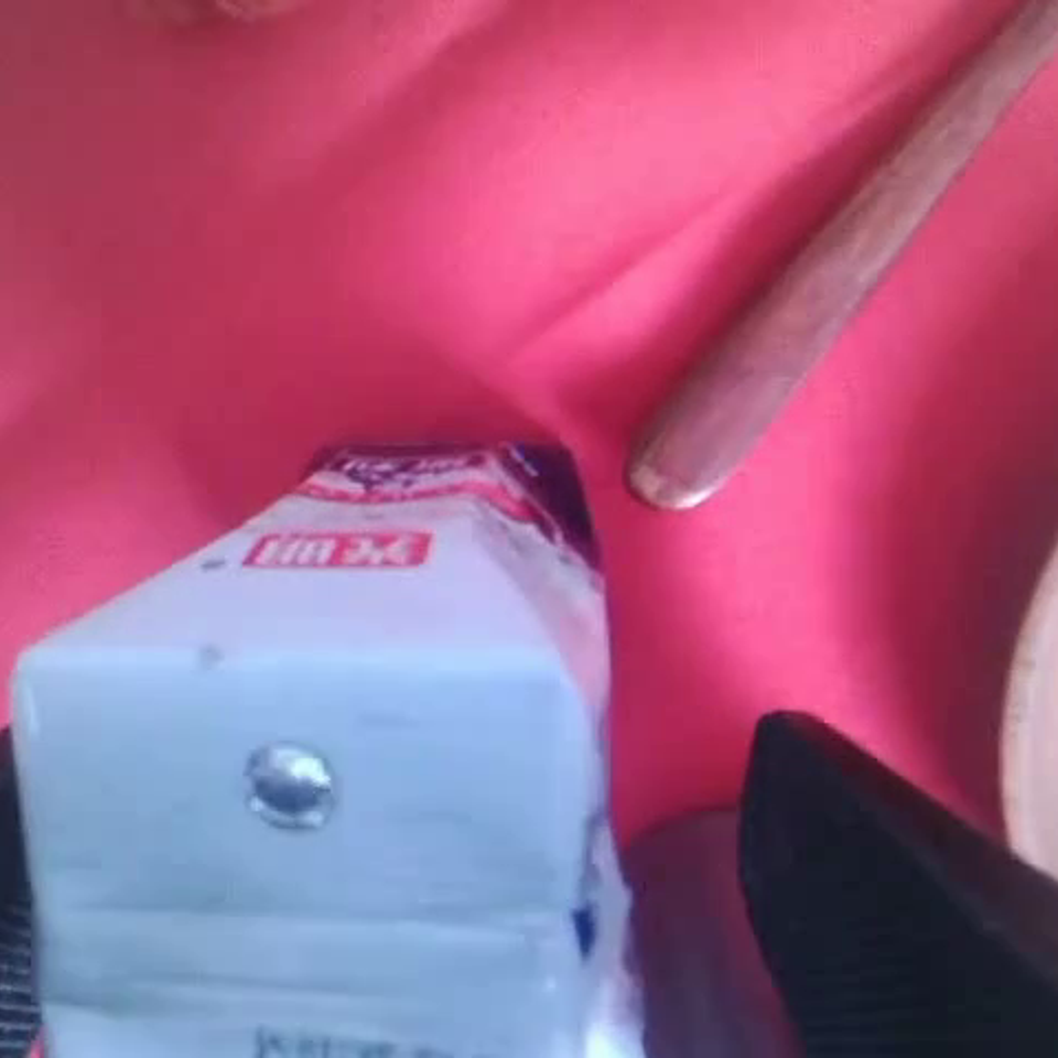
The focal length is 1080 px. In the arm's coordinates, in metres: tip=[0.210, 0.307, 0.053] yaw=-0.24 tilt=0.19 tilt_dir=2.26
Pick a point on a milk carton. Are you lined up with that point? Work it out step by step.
Milk carton: pixel (355, 752)
Where the gripper would land: (428, 790)
Gap right in the picture ≈ -0.001 m
Gap up in the picture ≈ 0.022 m
Picture right, in the arm's axes = (cos(yaw), sin(yaw)) = (cos(-0.24), sin(-0.24)) = (0.971, -0.238)
Picture up, in the arm's axes = (-sin(yaw), cos(yaw)) = (0.238, 0.971)
Move = gap right · picture right + gap up · picture up = -0.001 · (0.971, -0.238) + 0.022 · (0.238, 0.971) = (0.004, 0.022) m
Goal = tip + move = (0.210, 0.307) + (0.004, 0.022) = (0.214, 0.329) m
Length of the move = √(0.004² + 0.022²) = 0.022 m
Lined up (within 0.02 m)? 0.022 ≥ 0.02, so no
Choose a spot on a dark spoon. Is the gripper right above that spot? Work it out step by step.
Dark spoon: pixel (838, 289)
Where the gripper would land: (428, 790)
Gap right in the picture ≈ 0.052 m
Gap up in the picture ≈ 0.051 m
Picture right, in the arm's axes = (cos(yaw), sin(yaw)) = (cos(-0.24), sin(-0.24)) = (0.971, -0.238)
Picture up, in the arm's axes = (-sin(yaw), cos(yaw)) = (0.238, 0.971)
Move = gap right · picture right + gap up · picture up = 0.052 · (0.971, -0.238) + 0.051 · (0.238, 0.971) = (0.063, 0.037) m
Goal = tip + move = (0.210, 0.307) + (0.063, 0.037) = (0.273, 0.344) m
Length of the move = √(0.063² + 0.037²) = 0.073 m
Lined up (within 0.02 m)? 0.073 ≥ 0.02, so no
